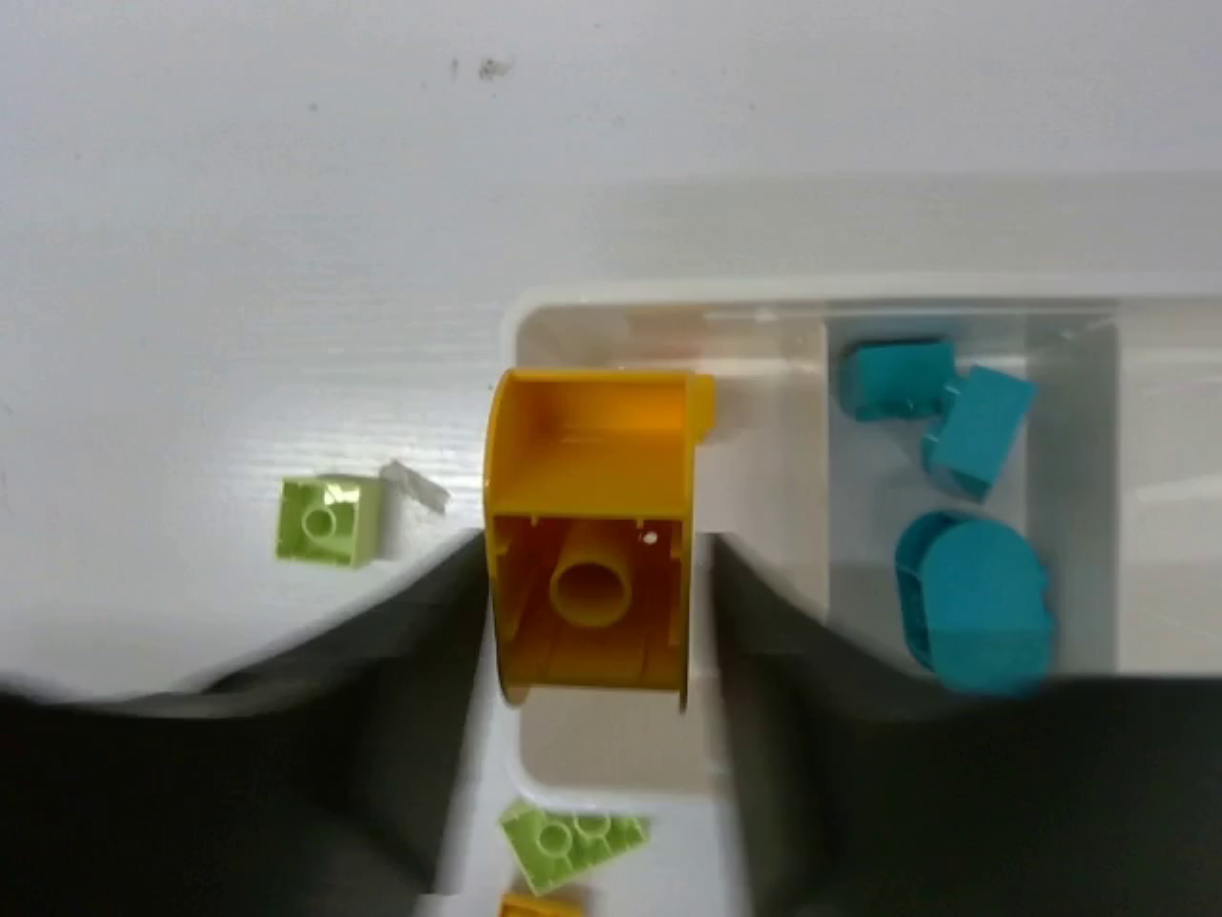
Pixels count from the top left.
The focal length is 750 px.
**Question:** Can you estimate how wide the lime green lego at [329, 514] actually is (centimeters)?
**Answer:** approximately 3.6 cm

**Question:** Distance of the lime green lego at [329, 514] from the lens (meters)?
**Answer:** approximately 0.285 m

